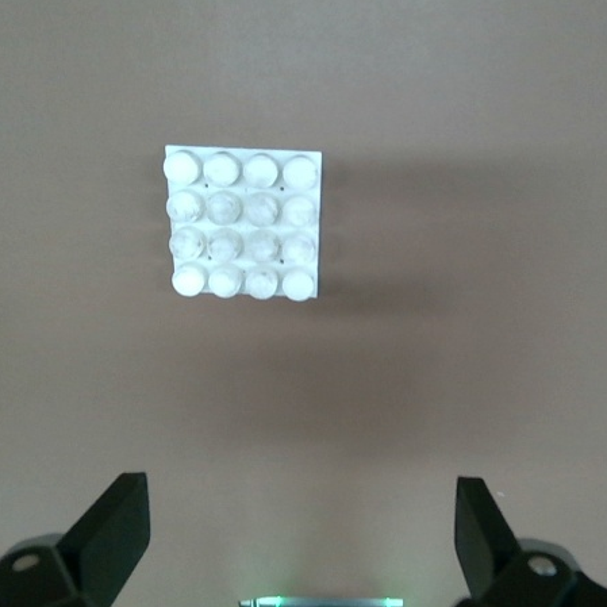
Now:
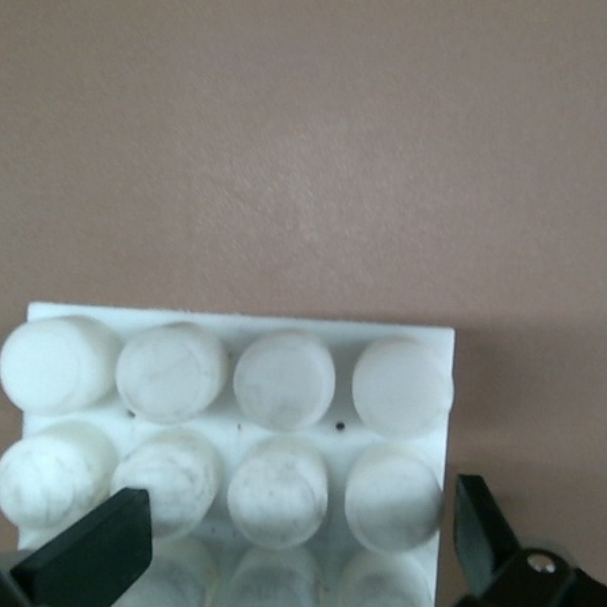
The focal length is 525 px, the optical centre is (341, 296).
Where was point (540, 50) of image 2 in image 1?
[351, 35]
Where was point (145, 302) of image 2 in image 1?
[205, 143]
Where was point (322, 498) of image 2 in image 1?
[274, 209]
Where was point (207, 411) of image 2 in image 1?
[233, 183]
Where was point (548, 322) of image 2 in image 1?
[357, 146]
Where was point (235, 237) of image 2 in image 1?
[237, 116]
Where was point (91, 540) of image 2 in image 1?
on the gripper
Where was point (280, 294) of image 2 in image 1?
[256, 138]
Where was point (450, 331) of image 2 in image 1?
[319, 151]
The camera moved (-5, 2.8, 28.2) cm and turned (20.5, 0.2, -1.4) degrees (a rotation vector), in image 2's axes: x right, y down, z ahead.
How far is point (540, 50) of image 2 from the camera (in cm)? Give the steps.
In image 1: (351, 35)
Lens distortion: small
Without the rotation = (351, 35) rotated by (-20.5, -0.2, 1.4) degrees = (352, 242)
Shift in y = 242 - 50 = 192 px
Pixels from centre = 242 - 296 = -54 px
Depth = (focal length · move down - pixels from centre · move ahead) / shift = (525 · 2.8 - (-54) · 28.2) / 192 = (1470 - (-1522.8)) / 192 = 2992.8 / 192 = 15.6 cm
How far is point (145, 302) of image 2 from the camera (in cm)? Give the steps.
In image 1: (205, 143)
Lens distortion: small
Without the rotation = (205, 143) rotated by (-20.5, -0.2, 1.4) degrees = (210, 332)
Shift in x = 210 - 145 = 65 px
Pixels from centre = 210 - 341 = -131 px
Depth = (focal length · move right - pixels from centre · move ahead) / shift = (525 · (-5) - (-131) · 28.2) / 65 = (-2625 - (-3694.2)) / 65 = 1069.2 / 65 = 16.4 cm
